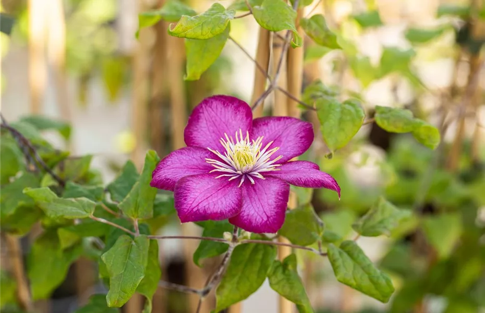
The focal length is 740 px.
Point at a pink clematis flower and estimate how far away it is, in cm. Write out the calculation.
Pixel: (239, 166)
Edges: (153, 172), (331, 177)
Size in pixels = sqrt((331 - 153)**2 + (177 - 172)**2) = 178 px
True size ~ 12.1 cm
Depth = focal length * true size / size in pixels = 740 * 12.1 / 178 = 50.3 cm
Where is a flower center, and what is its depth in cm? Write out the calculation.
Pixel: (244, 158)
Edges: (205, 159), (281, 157)
Size in pixels = sqrt((281 - 205)**2 + (159 - 157)**2) = 76 px
True size ~ 5.2 cm
Depth = focal length * true size / size in pixels = 740 * 5.2 / 76 = 50.6 cm
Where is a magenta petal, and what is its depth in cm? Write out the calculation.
Pixel: (305, 176)
Edges: (267, 172), (338, 184)
Size in pixels = sqrt((338 - 267)**2 + (184 - 172)**2) = 72 px
True size ~ 4.7 cm
Depth = focal length * true size / size in pixels = 740 * 4.7 / 72 = 48.3 cm
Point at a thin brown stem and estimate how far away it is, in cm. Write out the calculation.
Pixel: (112, 224)
Edges: (90, 216), (135, 233)
Size in pixels = sqrt((135 - 90)**2 + (233 - 216)**2) = 48 px
True size ~ 3.4 cm
Depth = focal length * true size / size in pixels = 740 * 3.4 / 48 = 52.4 cm
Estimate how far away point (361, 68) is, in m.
0.783
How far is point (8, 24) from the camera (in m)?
0.588
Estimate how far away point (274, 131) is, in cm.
53.2
